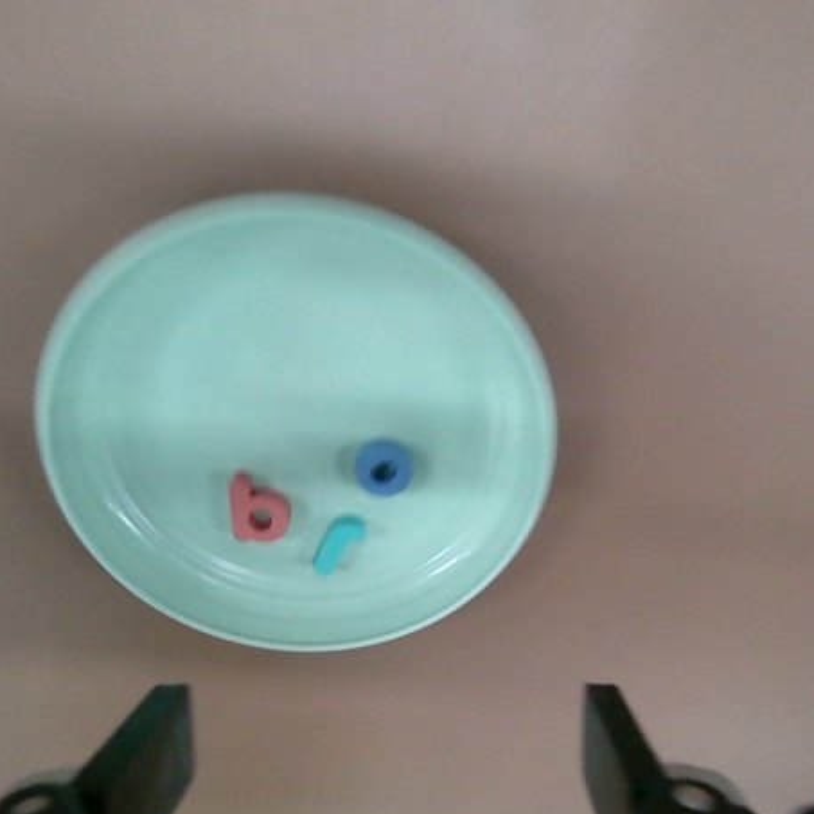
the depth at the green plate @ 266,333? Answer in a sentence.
Seen from the camera, the green plate @ 266,333 lies at a depth of 11 in.
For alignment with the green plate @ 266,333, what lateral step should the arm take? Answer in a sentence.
With respect to the gripper tips, the lateral displacement of the green plate @ 266,333 is 2 in to the left.
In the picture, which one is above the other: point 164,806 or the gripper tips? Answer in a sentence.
In the picture, the gripper tips are above point 164,806.
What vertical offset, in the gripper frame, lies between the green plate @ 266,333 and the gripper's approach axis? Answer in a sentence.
From the hand camera's perspective, the green plate @ 266,333 is offset from the gripper centerline by 4 in up.
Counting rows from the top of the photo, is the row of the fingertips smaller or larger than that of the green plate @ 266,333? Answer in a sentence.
The row number is larger for the fingertips.
